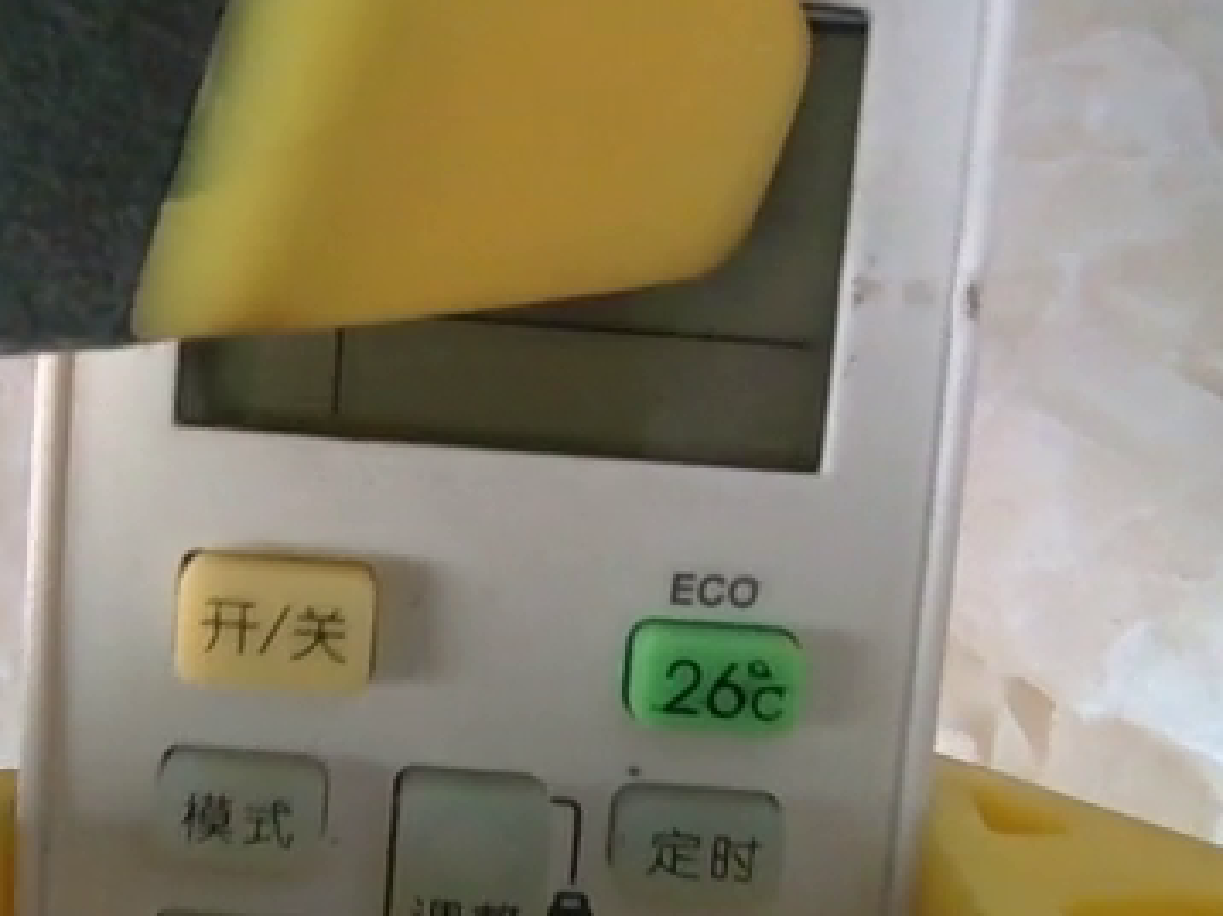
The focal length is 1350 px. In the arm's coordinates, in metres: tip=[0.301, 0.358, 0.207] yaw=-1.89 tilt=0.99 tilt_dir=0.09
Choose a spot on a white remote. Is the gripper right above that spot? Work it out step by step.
White remote: at (486, 657)
Spot straight below the gripper: (433, 829)
Gap right in the image ≈ 0.013 m
Gap up in the image ≈ 0.008 m
Image right, in the arm's axes = (cos(yaw), sin(yaw)) = (cos(-1.89), sin(-1.89)) = (-0.314, -0.949)
Image up, in the arm's axes = (-sin(yaw), cos(yaw)) = (0.949, -0.314)
Move = gap right × image right + gap up × image up = 0.013 × (-0.314, -0.949) + 0.008 × (0.949, -0.314) = (0.004, -0.015) m
New position = tip + move = (0.301, 0.358) + (0.004, -0.015) = (0.305, 0.343) m
Distance to move = √(0.004² + (-0.015)²) = 0.016 m
Lined up (within 0.02 m)? 0.016 < 0.02, so yes
